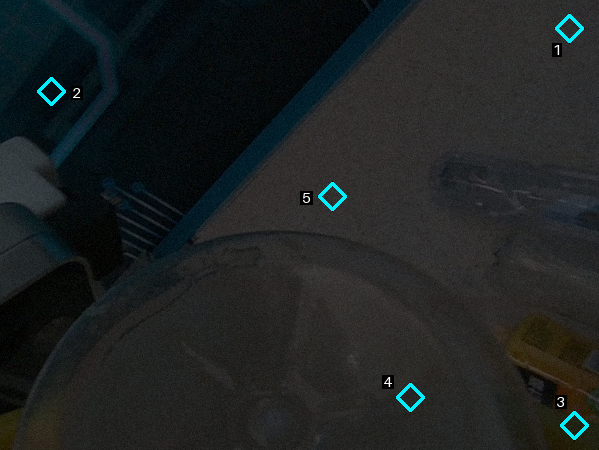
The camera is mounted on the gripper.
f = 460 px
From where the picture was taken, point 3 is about 3.3 inches away.
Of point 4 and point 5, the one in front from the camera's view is point 4.
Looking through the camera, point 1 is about 18.8 inches away.
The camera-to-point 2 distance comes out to 21.9 inches.
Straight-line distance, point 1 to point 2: 23.2 inches.
